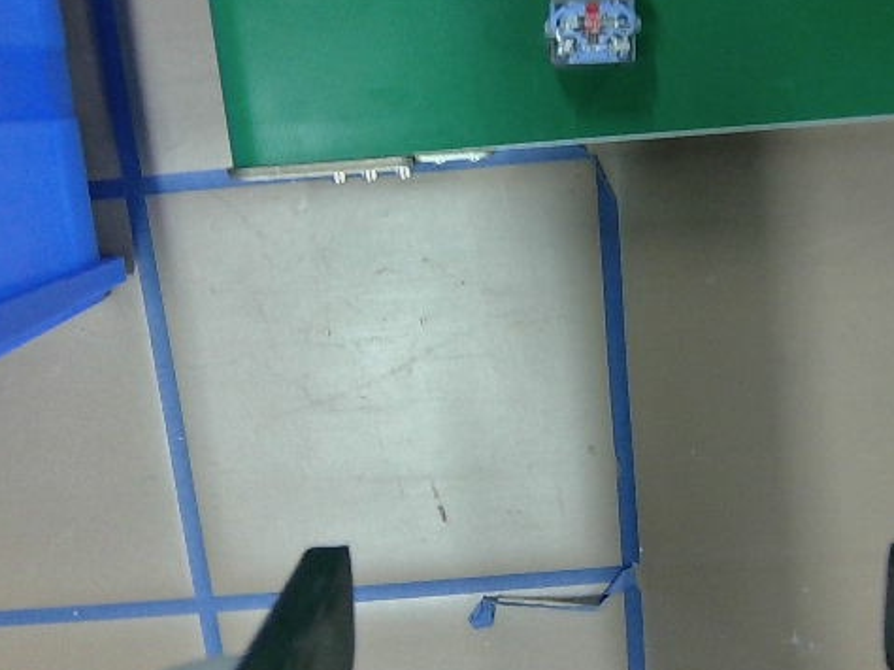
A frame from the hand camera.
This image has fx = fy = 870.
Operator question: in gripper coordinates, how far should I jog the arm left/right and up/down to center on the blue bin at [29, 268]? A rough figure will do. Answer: left 0.25 meters; up 0.02 meters
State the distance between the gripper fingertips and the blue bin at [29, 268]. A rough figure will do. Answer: roughly 0.34 meters
